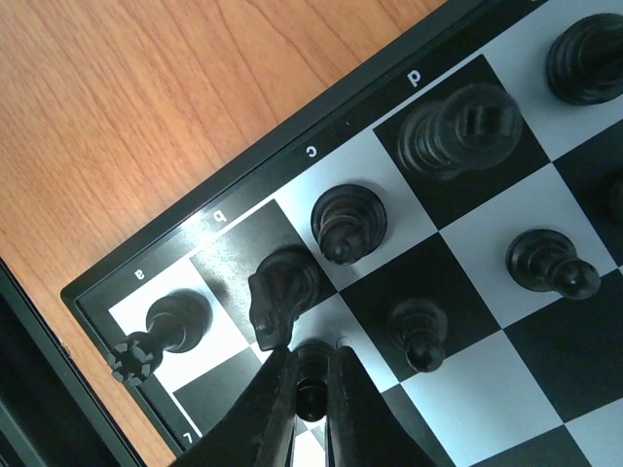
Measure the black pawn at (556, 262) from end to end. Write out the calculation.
Actual size ~ 2.1 cm
Endpoints: (507, 252), (597, 272)
Apparent size = sqrt((597 - 507)**2 + (272 - 252)**2) = 92 px
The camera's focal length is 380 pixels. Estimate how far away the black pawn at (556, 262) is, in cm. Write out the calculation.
Distance = focal length * actual size / apparent size = 380 * 2.1 / 92 = 8.7 cm
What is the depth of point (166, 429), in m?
0.120
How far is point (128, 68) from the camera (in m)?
0.121
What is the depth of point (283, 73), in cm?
11.4
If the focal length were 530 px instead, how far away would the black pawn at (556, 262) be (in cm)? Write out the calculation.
Distance = focal length * actual size / apparent size = 530 * 2.1 / 92 = 12.1 cm
